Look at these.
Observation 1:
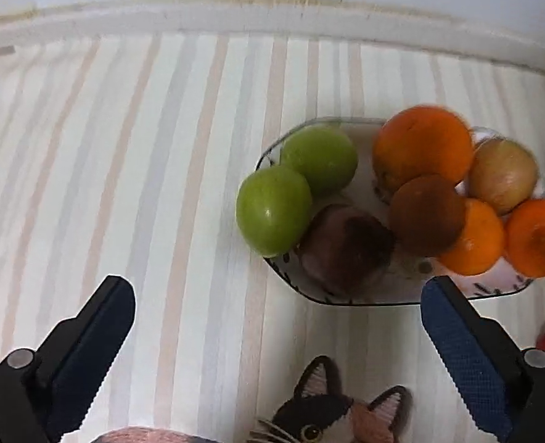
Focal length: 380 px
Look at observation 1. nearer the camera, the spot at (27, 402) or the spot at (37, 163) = The spot at (27, 402).
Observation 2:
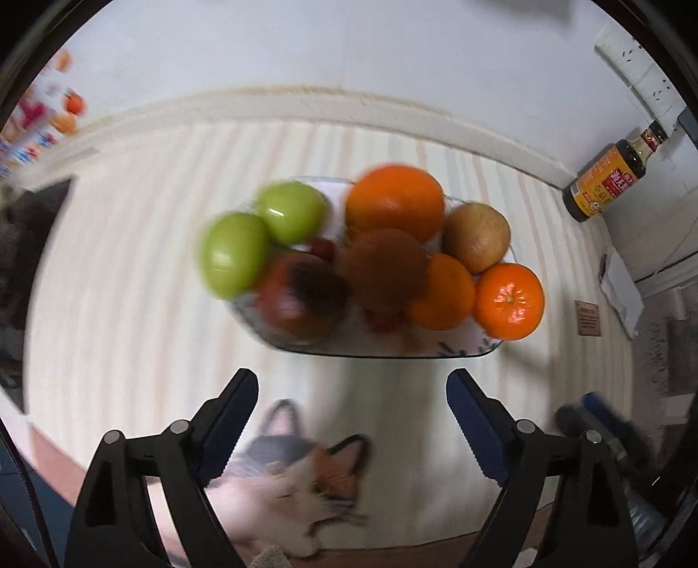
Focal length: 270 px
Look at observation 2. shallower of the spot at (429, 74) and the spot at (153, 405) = The spot at (153, 405).
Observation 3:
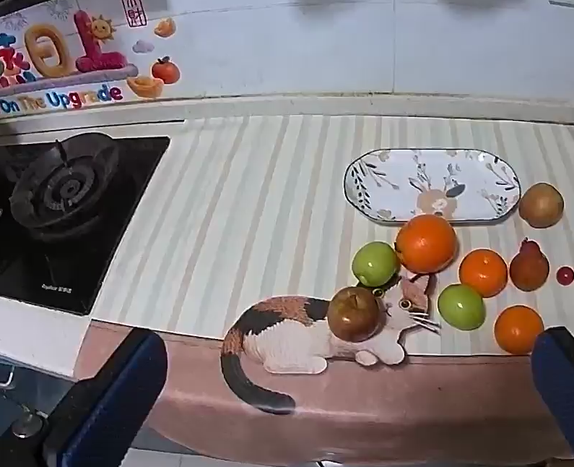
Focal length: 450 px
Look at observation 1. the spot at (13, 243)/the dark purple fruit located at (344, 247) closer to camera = The dark purple fruit located at (344, 247).
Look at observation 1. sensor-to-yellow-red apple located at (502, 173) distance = 26.5cm.
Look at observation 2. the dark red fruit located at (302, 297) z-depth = 16.0cm.
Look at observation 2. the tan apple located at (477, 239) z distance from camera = 19.9cm.
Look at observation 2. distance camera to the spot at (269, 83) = 24.3cm.
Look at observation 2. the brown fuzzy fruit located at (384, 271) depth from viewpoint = 15.6cm.
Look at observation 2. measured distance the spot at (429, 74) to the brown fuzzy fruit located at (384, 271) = 26.2cm.
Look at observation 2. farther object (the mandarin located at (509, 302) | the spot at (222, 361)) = The spot at (222, 361).
